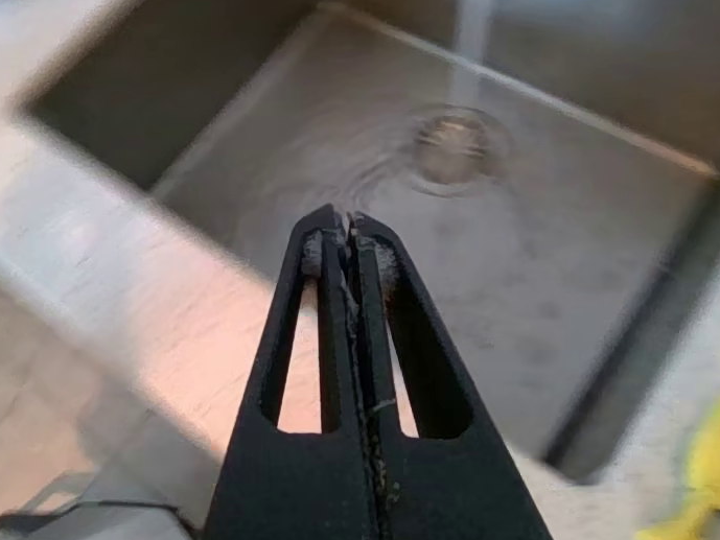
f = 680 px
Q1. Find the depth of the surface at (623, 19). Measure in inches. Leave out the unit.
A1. 23.6

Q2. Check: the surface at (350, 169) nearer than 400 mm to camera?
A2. no

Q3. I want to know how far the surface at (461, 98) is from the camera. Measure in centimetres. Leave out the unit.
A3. 75.2

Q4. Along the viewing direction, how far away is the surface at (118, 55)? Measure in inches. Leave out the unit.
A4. 23.0

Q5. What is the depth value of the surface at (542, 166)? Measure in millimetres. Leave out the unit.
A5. 710

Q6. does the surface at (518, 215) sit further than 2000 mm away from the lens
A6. no

